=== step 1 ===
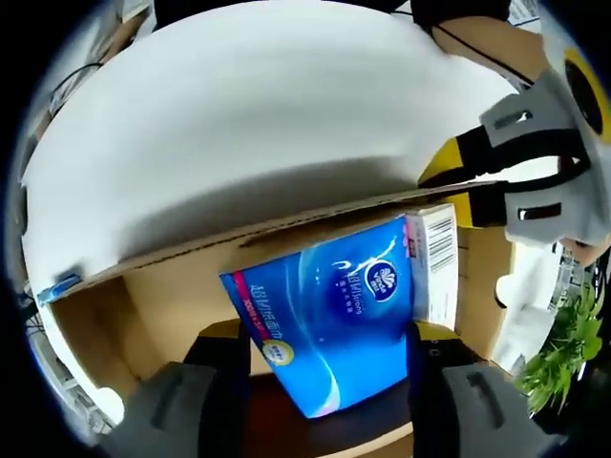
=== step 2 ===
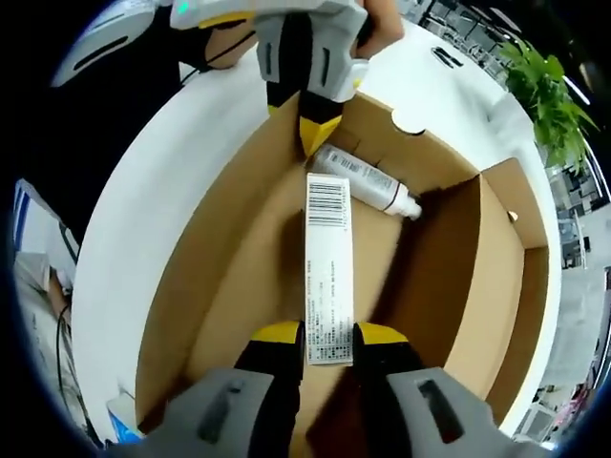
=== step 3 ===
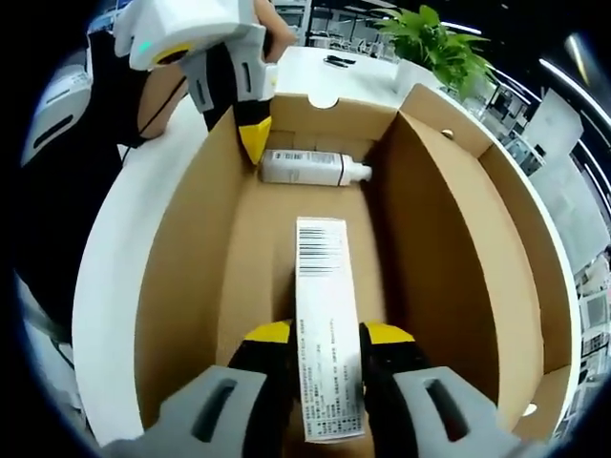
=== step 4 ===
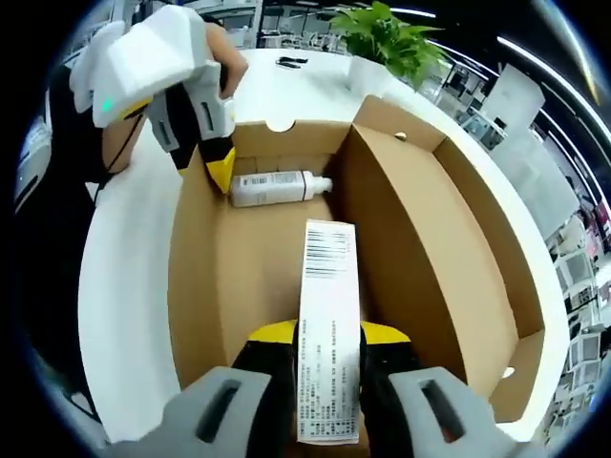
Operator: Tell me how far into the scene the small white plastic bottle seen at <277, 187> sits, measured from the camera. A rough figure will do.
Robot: 204 millimeters
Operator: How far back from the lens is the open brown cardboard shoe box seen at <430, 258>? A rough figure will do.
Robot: 119 millimeters
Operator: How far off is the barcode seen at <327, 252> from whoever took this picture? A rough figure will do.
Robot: 101 millimeters
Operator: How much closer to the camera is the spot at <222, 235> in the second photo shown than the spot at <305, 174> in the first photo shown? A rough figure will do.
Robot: 22 millimeters
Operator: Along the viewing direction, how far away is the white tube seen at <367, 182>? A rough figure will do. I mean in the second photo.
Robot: 168 millimeters
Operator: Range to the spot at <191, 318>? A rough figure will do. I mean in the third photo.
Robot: 89 millimeters
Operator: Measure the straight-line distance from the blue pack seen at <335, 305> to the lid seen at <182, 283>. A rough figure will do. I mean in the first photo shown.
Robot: 119 millimeters
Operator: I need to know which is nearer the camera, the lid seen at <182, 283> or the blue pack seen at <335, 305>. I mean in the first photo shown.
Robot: The blue pack
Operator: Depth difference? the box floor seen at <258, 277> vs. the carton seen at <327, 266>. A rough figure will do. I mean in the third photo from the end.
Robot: 52 millimeters
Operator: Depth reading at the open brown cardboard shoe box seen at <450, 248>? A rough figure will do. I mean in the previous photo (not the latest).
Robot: 106 millimeters
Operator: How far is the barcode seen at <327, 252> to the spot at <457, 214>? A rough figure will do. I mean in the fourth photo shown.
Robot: 164 millimeters
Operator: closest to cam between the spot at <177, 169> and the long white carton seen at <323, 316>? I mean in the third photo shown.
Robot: The long white carton seen at <323, 316>
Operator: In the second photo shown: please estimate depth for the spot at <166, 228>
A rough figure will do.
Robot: 157 millimeters
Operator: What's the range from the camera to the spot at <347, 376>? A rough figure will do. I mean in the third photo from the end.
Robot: 151 millimeters
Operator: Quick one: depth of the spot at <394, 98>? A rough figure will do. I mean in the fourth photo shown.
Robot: 583 millimeters
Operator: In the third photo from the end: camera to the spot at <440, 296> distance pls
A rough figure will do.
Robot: 119 millimeters
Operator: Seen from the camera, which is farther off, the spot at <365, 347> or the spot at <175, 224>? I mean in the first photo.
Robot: The spot at <175, 224>
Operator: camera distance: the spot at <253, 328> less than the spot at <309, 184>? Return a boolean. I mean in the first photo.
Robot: True
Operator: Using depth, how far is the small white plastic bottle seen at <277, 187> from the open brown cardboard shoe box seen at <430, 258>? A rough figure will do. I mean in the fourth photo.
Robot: 159 millimeters
